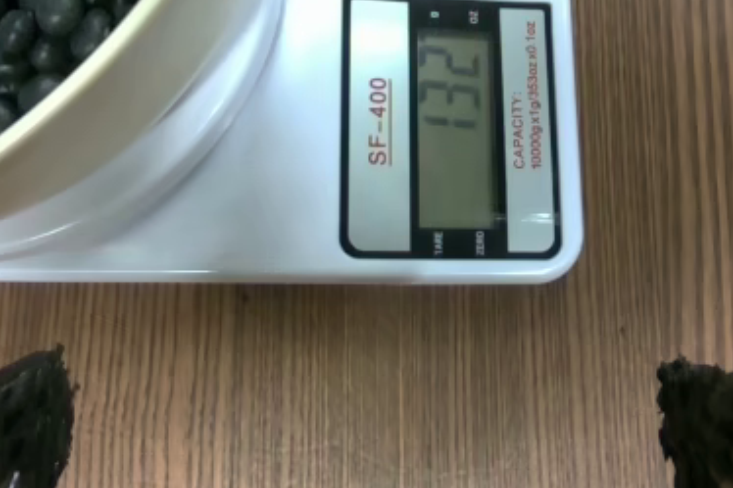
Give the distance from the end effector fingertips to the round glossy white bowl located at [124, 87]. Give it in centimetres. Round it. Answer: 6 cm.
